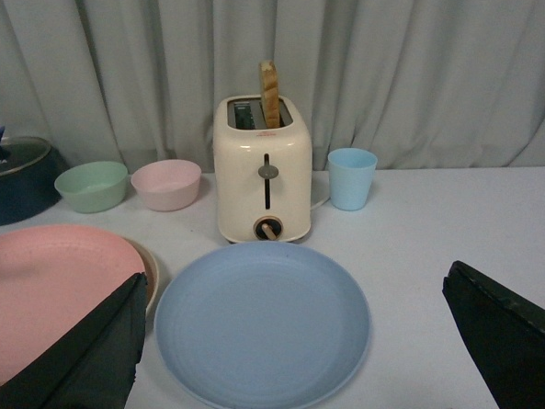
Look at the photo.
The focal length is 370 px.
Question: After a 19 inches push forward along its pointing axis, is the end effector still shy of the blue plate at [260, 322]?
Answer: No

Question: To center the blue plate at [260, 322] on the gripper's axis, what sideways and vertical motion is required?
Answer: 0.1 inches right, 10.0 inches down

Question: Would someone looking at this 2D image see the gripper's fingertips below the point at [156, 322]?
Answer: No

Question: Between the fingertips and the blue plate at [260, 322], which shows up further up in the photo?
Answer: The fingertips

